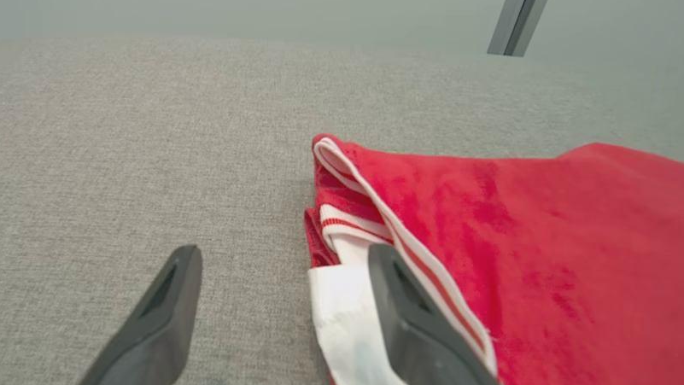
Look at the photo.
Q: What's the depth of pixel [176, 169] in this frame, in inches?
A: 8.4 inches.
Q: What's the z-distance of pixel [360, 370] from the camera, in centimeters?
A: 13.2 centimeters.
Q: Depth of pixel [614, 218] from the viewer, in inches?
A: 7.2 inches.
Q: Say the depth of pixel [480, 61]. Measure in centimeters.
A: 39.1 centimeters.
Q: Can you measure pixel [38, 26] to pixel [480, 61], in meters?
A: 0.663 meters.
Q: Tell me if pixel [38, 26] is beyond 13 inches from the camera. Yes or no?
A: Yes.
